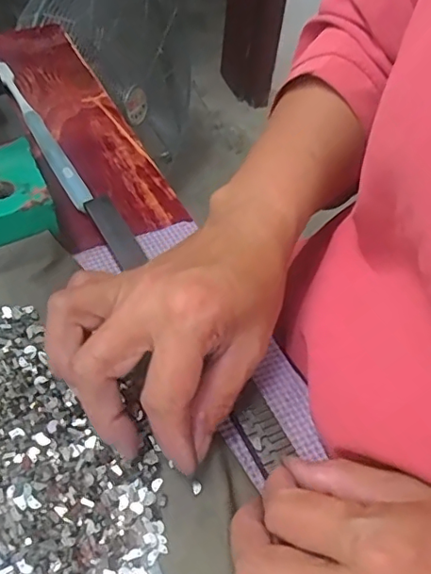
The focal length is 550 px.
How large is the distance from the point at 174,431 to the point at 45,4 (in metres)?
0.958

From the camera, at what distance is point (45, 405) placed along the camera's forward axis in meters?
0.257

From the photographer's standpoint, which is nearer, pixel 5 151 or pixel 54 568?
pixel 54 568

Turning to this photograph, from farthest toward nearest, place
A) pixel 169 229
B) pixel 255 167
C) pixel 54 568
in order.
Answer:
pixel 169 229 → pixel 255 167 → pixel 54 568

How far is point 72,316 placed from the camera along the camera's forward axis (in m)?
0.234

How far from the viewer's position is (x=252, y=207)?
11.26 inches

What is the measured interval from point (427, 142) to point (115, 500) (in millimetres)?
198

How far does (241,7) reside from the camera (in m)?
1.599

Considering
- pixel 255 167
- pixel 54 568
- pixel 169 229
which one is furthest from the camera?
pixel 169 229

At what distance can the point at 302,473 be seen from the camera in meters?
0.244

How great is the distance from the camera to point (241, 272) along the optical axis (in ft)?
0.818

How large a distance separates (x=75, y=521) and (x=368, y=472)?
12.6 centimetres

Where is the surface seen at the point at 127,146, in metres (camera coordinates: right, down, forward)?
(-0.071, -0.109, 0.427)

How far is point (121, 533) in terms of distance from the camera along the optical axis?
0.778ft

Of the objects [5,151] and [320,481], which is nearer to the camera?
[320,481]

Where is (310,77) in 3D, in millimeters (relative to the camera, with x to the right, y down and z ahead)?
(53, -122, 331)

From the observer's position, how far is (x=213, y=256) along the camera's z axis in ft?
0.831

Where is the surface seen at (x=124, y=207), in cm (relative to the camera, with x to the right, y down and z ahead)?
(-6.7, -5.6, 38.6)

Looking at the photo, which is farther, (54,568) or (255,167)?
(255,167)

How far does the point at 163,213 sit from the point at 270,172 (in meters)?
0.103

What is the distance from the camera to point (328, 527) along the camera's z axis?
0.644 ft

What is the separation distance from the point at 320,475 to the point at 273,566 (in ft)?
0.167

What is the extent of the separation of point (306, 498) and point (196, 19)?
214.0cm
